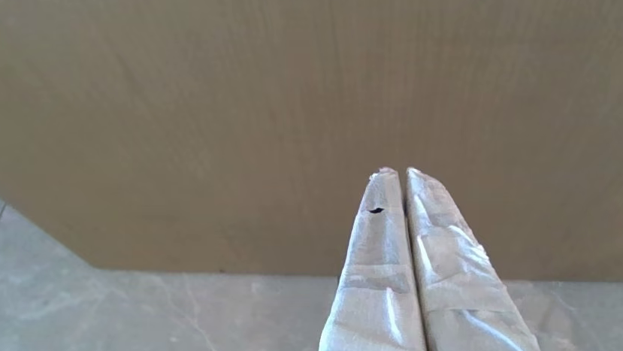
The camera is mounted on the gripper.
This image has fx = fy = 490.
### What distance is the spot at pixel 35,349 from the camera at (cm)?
76.6 cm.

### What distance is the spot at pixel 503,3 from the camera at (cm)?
32.2 cm.

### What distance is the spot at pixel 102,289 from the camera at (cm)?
80.7 cm.

